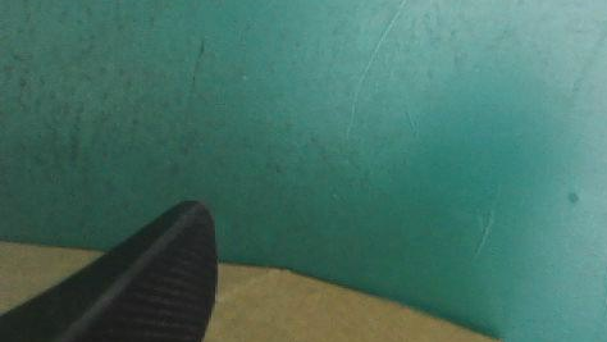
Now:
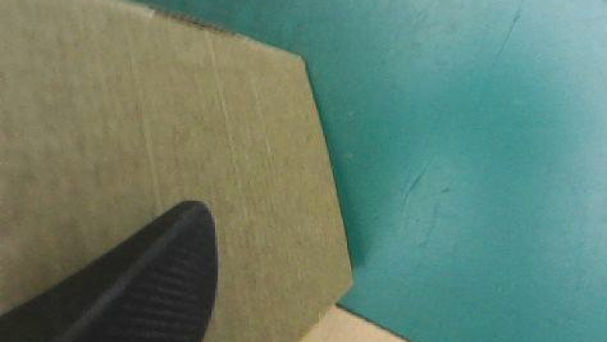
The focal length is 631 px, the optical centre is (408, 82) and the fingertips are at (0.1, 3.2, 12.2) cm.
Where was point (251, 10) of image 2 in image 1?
[230, 223]
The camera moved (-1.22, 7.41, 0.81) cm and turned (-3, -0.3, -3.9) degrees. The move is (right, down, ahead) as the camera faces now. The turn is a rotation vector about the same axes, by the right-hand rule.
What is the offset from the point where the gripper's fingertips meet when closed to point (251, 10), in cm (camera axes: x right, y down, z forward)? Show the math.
Same point in image 1: (230, 223)
Lens distortion: small
With the camera's turn undone = (230, 223) rotated by (3, 0.3, 3.9) degrees = (227, 176)
Shift in y = 176 - 10 = 166 px
Pixels from centre = 176 - 82 = 94 px
Depth = (focal length · move down - pixels from centre · move ahead) / shift = (631 · 7.41 - 94 · 0.81) / 166 = (4675.71 - 76.14) / 166 = 4599.57 / 166 = 27.7 cm
Right of the camera = (x - centre x) · depth / focal length = (251 - 408) · 27.7 / 631 = -6.9 cm
Down from the camera = (y - centre y) · depth / focal length = (10 - 82) · 27.7 / 631 = -3.2 cm
From the fingertips = (right, down, depth) - fingertips = (-6.9, -3.2, 27.7) - (0.1, 3.2, 12.2) = (-7.0, -6.4, 15.5) cm
Between the fingers? no
